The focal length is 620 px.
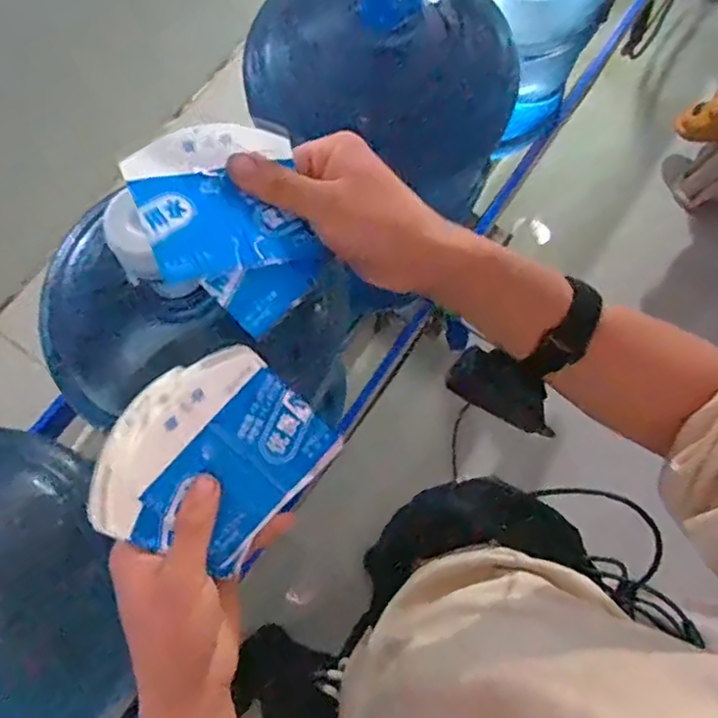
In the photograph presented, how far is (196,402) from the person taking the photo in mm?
343

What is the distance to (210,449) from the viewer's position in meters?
0.350

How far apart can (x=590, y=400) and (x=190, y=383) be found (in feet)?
0.874

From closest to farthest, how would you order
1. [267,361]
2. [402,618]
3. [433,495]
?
[267,361], [402,618], [433,495]

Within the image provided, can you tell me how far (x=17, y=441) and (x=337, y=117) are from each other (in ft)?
1.371

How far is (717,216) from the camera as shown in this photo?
1.758 metres

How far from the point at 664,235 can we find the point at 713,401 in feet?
5.647

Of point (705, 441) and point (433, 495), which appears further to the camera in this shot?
point (433, 495)

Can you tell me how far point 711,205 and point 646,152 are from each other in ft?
0.787

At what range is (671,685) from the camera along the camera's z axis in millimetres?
301

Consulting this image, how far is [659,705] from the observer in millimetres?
290

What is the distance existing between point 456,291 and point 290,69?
34.3 cm

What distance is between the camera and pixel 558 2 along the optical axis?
2.345 ft

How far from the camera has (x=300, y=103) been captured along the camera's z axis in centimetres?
61.4

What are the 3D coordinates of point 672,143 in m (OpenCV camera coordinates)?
(0.882, -0.607, 1.751)

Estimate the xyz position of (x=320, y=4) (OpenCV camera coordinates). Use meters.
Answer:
(-0.035, -0.322, 0.563)

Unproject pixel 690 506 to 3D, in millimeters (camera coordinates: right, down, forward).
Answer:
(211, 94, 394)

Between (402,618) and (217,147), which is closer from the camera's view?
(217,147)

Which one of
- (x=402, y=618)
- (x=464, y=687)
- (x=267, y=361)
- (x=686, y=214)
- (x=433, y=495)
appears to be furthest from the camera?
(x=686, y=214)

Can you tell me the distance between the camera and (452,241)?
0.364 meters

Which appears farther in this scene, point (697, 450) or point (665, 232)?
point (665, 232)

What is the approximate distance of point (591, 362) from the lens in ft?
1.331

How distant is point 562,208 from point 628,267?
0.949 feet
